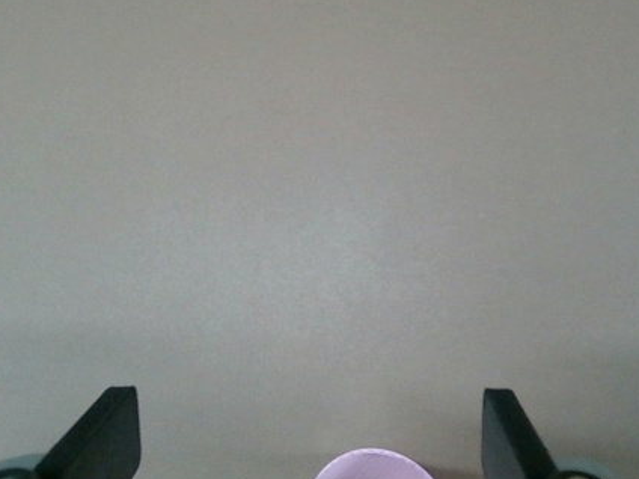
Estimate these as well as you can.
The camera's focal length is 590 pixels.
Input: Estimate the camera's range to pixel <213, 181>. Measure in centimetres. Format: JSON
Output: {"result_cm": 37.4}
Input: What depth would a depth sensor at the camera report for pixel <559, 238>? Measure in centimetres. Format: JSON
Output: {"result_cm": 30.4}
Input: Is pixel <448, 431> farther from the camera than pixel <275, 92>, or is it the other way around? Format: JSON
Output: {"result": "pixel <275, 92>"}
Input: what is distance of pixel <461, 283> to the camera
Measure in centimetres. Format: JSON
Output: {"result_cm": 31.8}
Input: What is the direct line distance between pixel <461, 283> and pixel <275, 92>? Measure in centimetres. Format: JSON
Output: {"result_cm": 16.6}
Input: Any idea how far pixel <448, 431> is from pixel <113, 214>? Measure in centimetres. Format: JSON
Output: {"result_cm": 25.0}
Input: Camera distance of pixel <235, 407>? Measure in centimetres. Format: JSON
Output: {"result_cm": 35.0}
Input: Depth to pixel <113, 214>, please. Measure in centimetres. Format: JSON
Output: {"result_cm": 39.4}
